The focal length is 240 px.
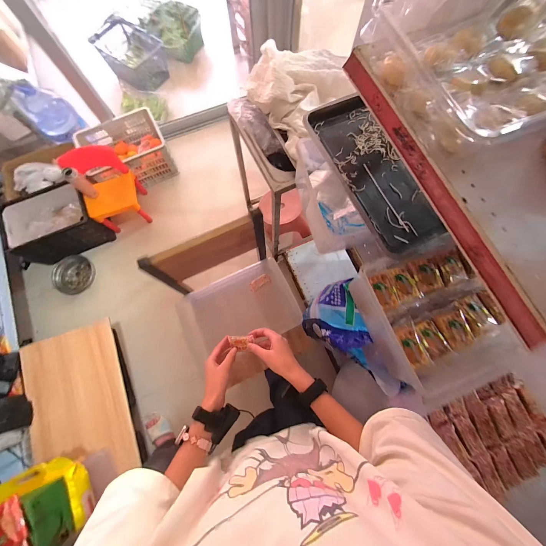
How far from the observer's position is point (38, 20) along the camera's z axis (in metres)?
1.00

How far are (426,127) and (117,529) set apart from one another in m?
0.66

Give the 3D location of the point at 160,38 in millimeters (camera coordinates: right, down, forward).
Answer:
(-724, -1503, 1543)

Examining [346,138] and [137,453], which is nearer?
[346,138]

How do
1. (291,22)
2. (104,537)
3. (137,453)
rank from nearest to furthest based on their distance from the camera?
(104,537) < (137,453) < (291,22)

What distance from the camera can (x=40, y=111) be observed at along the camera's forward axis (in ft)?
4.41

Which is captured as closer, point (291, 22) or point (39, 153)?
point (291, 22)

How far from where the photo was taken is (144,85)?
163.7 cm

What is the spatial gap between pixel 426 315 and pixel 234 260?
3.434ft

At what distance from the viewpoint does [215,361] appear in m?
0.53

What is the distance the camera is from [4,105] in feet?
4.11

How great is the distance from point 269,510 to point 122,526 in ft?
0.60

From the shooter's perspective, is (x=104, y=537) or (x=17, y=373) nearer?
(x=104, y=537)

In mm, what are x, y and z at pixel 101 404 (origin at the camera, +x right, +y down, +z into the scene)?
(-743, 568, 1041)

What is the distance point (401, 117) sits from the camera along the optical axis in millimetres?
379

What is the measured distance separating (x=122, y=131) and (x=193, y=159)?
43.2 centimetres

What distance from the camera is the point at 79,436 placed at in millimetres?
1004

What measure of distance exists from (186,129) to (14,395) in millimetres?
1701

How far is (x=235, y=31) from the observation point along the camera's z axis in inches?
63.11

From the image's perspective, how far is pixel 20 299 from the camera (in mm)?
1324

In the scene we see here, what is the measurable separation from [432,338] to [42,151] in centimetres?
222.1

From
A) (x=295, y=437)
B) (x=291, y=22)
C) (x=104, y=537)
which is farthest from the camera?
(x=291, y=22)

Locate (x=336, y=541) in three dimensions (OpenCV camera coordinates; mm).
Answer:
(58, 246, 220)
